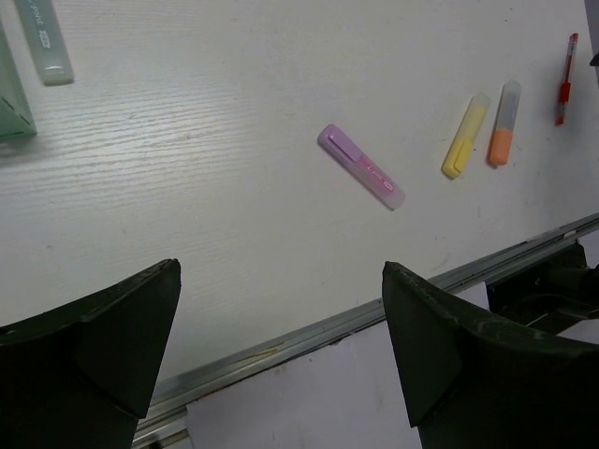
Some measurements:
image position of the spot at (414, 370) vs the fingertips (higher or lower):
lower
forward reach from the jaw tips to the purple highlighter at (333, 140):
21.7 cm
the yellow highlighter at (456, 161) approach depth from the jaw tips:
25.4 cm
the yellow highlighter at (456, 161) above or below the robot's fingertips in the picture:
above
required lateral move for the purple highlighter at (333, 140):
right
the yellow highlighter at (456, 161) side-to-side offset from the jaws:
19.7 cm to the right
